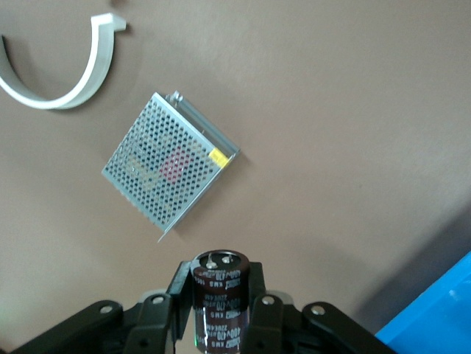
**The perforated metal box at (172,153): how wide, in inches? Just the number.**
4.7

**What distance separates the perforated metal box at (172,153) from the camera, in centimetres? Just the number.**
28.6

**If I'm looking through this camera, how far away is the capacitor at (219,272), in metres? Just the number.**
0.132

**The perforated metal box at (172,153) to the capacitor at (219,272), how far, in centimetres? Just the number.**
17.8

